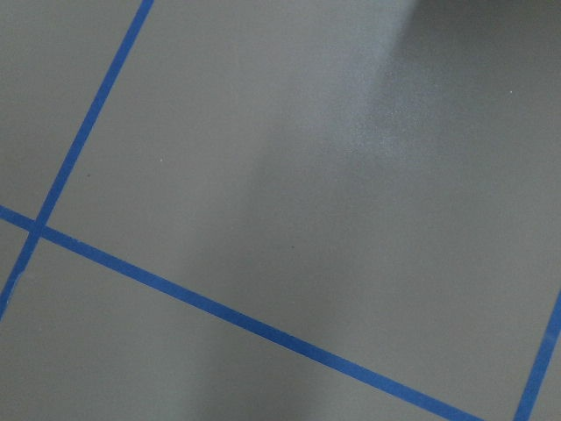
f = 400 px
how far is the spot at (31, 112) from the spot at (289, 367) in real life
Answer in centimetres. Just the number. 30.3
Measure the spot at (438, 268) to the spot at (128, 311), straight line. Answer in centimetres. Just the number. 24.6
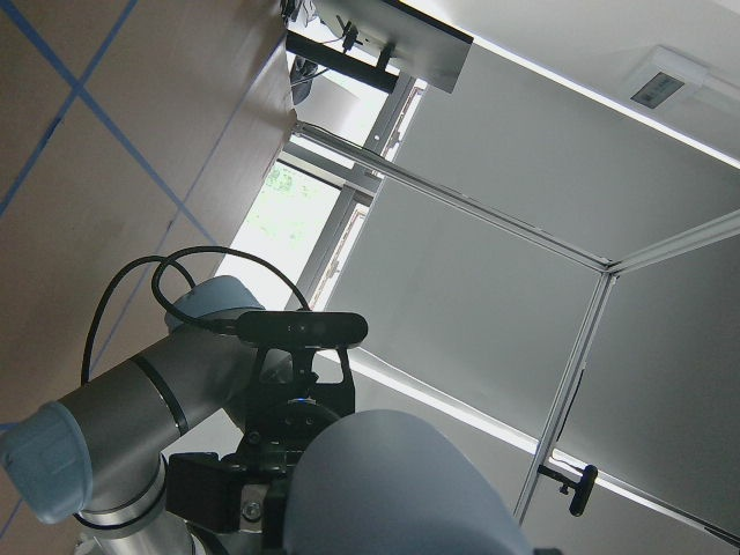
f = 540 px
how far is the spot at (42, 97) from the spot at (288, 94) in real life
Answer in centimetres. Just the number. 77.6
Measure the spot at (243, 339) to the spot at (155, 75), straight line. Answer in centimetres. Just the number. 49.3
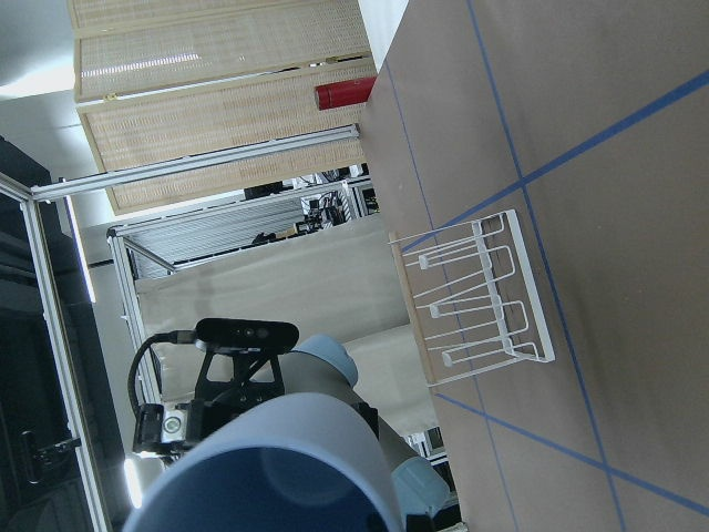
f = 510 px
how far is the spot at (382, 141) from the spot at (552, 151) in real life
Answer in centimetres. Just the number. 69.2
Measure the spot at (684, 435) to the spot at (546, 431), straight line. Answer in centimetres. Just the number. 29.3
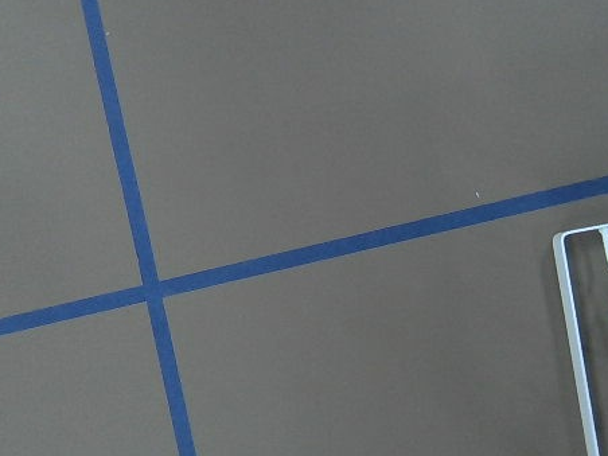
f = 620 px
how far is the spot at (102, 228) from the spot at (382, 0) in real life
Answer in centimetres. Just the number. 21.8
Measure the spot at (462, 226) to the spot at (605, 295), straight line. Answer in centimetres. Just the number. 9.1
